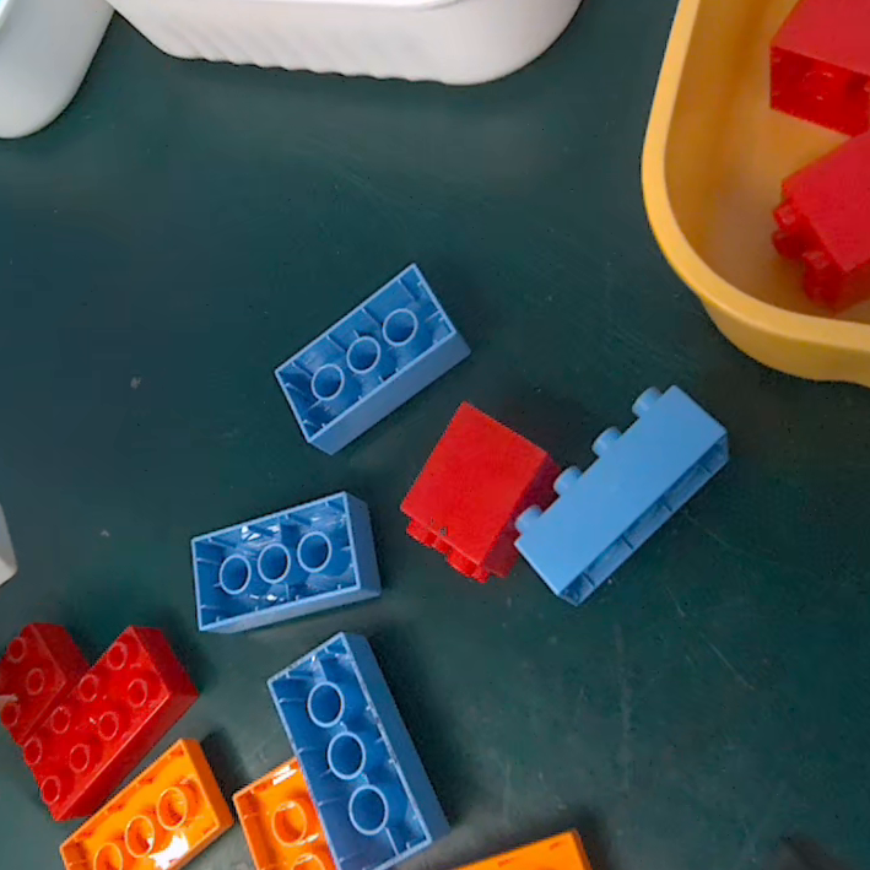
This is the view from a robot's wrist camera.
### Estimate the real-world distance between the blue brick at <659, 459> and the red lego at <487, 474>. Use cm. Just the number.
5.1

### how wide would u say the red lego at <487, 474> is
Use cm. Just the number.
3.3

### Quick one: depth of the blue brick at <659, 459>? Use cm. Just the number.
23.9

